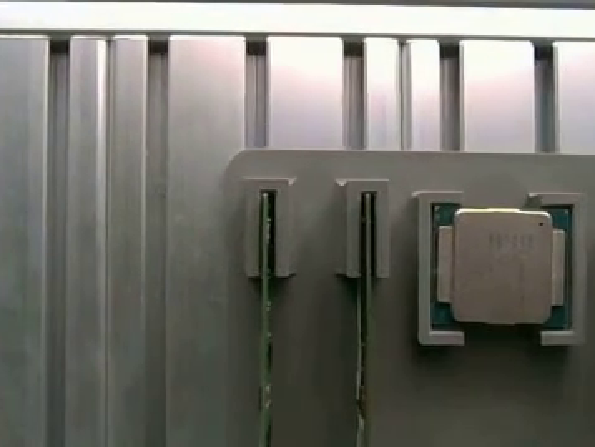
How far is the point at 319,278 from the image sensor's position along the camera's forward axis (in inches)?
10.12

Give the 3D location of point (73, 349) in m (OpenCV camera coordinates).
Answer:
(-0.089, 0.050, 0.260)

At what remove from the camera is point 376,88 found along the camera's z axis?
10.62 inches

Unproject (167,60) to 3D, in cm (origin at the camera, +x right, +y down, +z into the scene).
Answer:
(-5.3, -6.6, 26.8)

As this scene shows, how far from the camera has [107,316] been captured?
0.261m

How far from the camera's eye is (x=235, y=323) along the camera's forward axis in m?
0.257

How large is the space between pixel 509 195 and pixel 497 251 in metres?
0.029

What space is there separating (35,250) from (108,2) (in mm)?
105

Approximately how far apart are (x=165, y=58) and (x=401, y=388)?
0.536 ft

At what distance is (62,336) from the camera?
26.1 cm

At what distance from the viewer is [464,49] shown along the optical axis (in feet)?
0.891

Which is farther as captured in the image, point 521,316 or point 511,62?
point 511,62

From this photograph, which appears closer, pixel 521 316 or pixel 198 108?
pixel 521 316

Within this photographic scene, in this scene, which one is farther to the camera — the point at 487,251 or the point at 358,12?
the point at 358,12

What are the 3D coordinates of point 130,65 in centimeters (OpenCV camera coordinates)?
(-6.8, -6.4, 26.6)

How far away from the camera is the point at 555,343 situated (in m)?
0.248

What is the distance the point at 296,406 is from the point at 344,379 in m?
0.021

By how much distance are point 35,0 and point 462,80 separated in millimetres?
178

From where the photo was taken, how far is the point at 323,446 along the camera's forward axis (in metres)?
0.253

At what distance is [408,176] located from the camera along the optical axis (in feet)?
0.856

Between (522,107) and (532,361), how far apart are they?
0.104 metres
